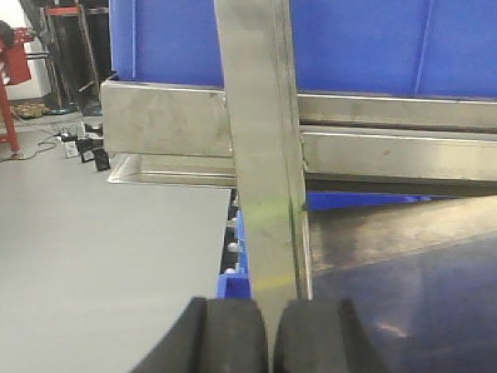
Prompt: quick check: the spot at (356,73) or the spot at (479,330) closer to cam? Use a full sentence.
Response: Of the spot at (356,73) and the spot at (479,330), the one in front from the camera's view is the spot at (479,330).

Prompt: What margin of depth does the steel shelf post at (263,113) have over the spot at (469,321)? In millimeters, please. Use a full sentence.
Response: With the spot at (469,321) set to zero depth, the steel shelf post at (263,113) sits at 184 mm.

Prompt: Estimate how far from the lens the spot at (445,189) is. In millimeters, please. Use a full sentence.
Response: The spot at (445,189) lies at roughly 595 mm from the camera.

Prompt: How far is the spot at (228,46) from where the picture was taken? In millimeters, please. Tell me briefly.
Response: The spot at (228,46) sits 539 mm from the camera.

